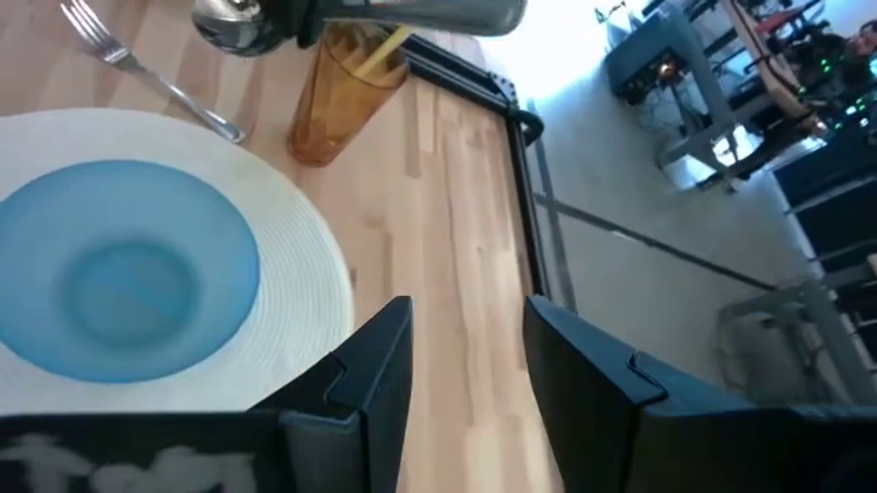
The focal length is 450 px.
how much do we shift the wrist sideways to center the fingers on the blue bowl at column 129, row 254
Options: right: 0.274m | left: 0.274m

left: 0.274m

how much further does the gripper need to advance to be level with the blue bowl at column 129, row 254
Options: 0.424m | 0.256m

0.256m

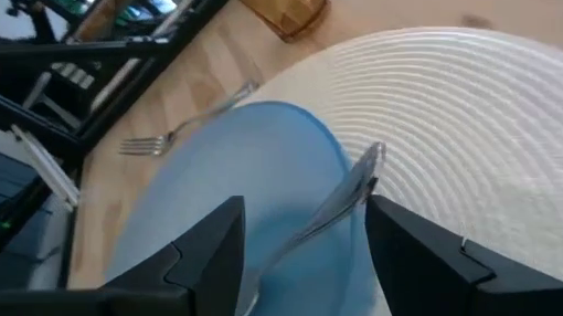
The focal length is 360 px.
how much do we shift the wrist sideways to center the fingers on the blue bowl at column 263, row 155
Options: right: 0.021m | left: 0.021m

left: 0.021m

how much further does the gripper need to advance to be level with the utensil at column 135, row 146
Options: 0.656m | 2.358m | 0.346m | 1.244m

0.346m

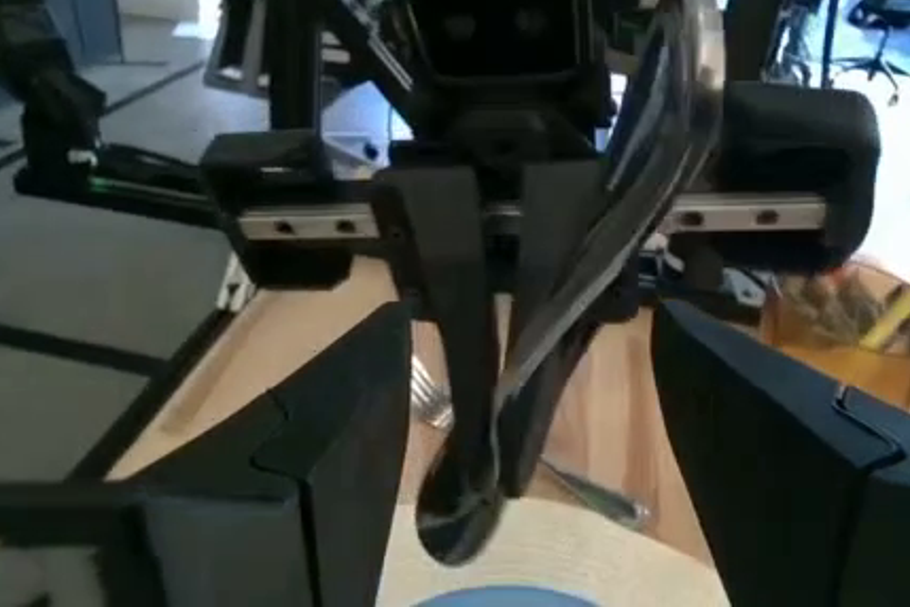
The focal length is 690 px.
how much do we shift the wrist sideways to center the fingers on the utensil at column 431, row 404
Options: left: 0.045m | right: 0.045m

left: 0.045m

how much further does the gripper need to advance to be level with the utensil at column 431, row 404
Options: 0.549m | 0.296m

0.296m

